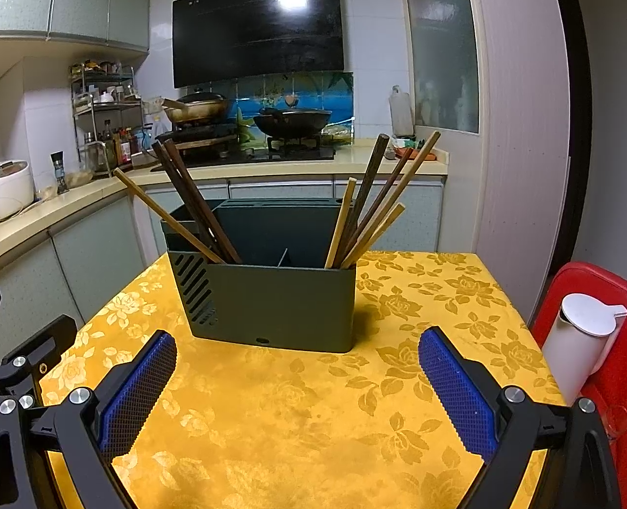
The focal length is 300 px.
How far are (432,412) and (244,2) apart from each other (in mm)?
1623

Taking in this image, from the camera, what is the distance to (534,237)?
0.72 metres

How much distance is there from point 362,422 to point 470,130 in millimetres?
804

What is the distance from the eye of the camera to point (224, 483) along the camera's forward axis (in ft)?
0.62

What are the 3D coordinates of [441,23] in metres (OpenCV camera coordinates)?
(0.463, -0.803, 0.756)

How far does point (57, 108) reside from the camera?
0.86 m

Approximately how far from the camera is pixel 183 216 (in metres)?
0.34

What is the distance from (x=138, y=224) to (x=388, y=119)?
4.172 feet

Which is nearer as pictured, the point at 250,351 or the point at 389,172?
the point at 250,351

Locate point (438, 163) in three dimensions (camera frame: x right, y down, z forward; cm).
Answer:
(43.3, -31.1, 94.5)

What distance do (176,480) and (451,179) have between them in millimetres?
1010

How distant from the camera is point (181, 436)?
9.06 inches

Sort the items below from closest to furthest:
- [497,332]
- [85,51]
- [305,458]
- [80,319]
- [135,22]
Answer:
[305,458] → [497,332] → [80,319] → [85,51] → [135,22]

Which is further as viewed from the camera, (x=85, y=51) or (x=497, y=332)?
(x=85, y=51)

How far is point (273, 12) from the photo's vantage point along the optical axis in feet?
3.48

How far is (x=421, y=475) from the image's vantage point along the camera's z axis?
0.19 meters

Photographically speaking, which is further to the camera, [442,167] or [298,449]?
[442,167]

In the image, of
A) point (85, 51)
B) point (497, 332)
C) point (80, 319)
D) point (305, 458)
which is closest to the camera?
point (305, 458)

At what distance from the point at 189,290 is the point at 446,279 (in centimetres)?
40.2

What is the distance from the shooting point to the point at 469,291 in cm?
44.1

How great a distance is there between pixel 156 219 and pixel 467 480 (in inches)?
48.73

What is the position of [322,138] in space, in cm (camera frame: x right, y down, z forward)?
(4.9, -57.6, 142.9)

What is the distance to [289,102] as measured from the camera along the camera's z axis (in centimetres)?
113.6
